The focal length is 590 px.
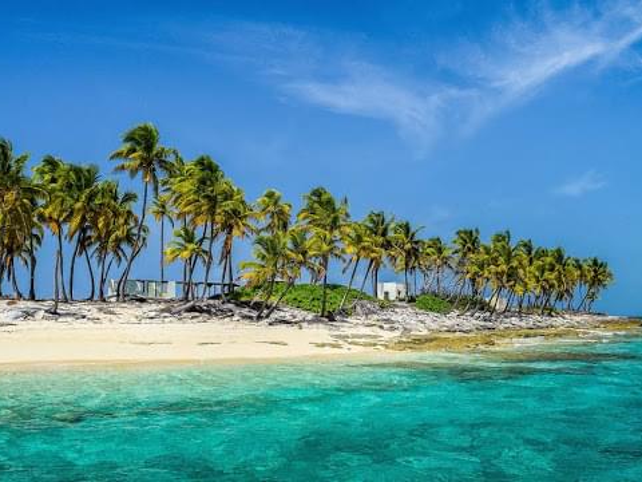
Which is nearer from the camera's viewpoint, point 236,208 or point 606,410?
point 606,410

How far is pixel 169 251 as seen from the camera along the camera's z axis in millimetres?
49202

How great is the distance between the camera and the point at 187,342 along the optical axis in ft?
108

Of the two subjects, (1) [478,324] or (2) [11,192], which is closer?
(2) [11,192]

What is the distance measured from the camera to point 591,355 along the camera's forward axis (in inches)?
1426

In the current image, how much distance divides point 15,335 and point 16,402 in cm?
1560

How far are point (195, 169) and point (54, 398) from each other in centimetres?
3637

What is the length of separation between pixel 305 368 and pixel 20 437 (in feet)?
47.1

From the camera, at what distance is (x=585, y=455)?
12224 millimetres

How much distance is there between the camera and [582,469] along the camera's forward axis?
11230 mm

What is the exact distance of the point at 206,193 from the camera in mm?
48733

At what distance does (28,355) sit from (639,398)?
2417 cm

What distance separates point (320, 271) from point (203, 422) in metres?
35.0

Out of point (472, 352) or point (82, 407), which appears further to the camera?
point (472, 352)

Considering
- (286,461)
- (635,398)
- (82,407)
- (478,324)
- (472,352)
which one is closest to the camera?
(286,461)

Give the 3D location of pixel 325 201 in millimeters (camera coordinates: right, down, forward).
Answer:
(463, -3992, 60083)

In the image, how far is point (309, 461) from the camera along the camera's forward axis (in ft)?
37.6

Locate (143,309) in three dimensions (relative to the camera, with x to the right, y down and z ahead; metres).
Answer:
(-13.51, 5.25, 44.93)

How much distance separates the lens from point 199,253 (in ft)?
162

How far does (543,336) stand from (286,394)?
134ft

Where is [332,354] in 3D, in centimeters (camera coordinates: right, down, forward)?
(60, 598, 3138)

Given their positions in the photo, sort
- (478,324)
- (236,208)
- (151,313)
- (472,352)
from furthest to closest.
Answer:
(478,324) → (236,208) → (151,313) → (472,352)

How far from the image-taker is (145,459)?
36.9 feet
